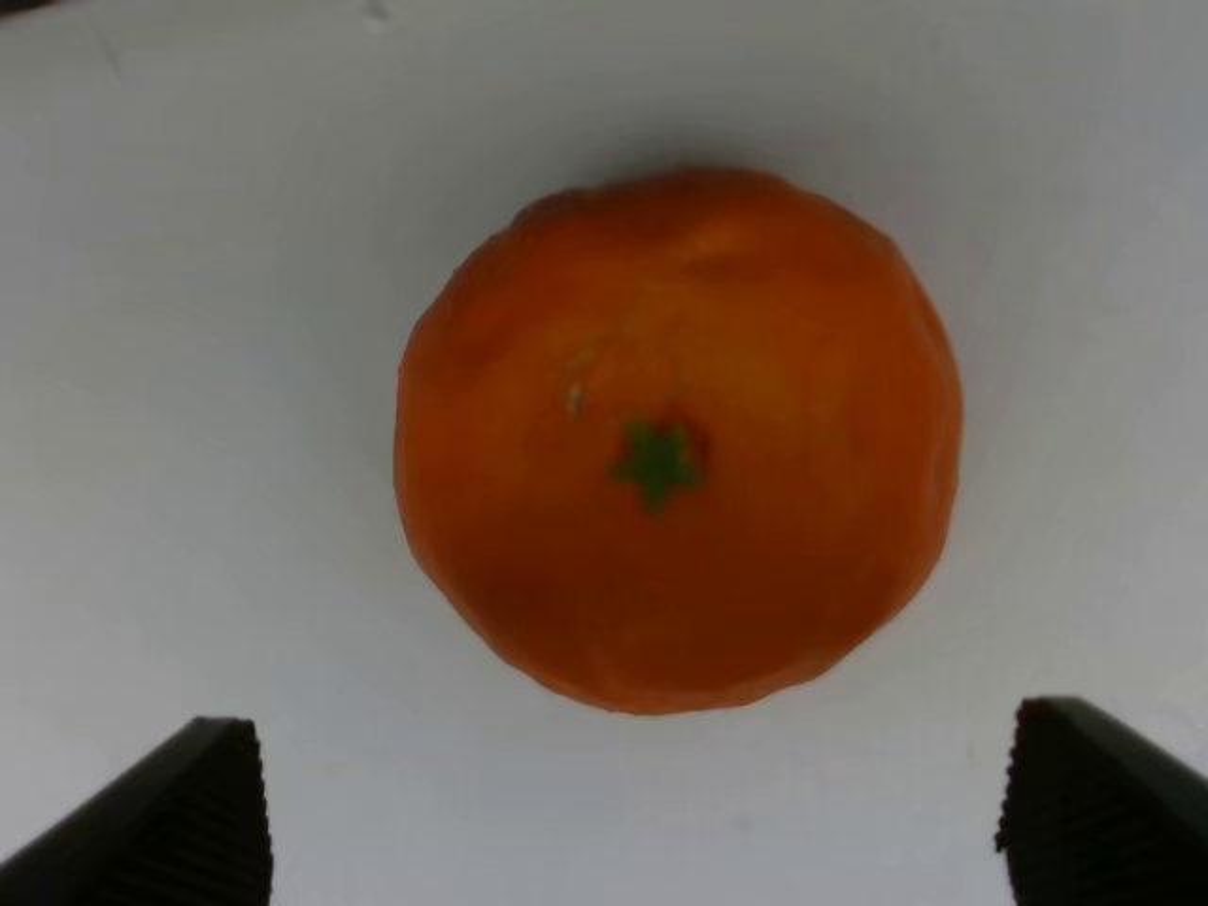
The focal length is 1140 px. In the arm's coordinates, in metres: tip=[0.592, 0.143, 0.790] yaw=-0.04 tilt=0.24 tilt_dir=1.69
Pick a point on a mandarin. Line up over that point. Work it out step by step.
Mandarin: pixel (678, 438)
Going straight down, the gripper lands at: (644, 694)
Offset right in the picture ≈ 0.004 m
Offset up in the picture ≈ 0.031 m
Picture right, in the arm's axes = (cos(yaw), sin(yaw)) = (cos(-0.04), sin(-0.04)) = (0.999, -0.040)
Picture up, in the arm's axes = (-sin(yaw), cos(yaw)) = (0.040, 0.999)
Move = offset right × picture right + offset up × picture up = 0.004 × (0.999, -0.040) + 0.031 × (0.040, 0.999) = (0.005, 0.031) m
New position = tip + move = (0.592, 0.143) + (0.005, 0.031) = (0.597, 0.174) m
Length of the move = √(0.005² + 0.031²) = 0.031 m
Lined up to begin with (within 0.02 m)? 0.031 ≥ 0.02, so no
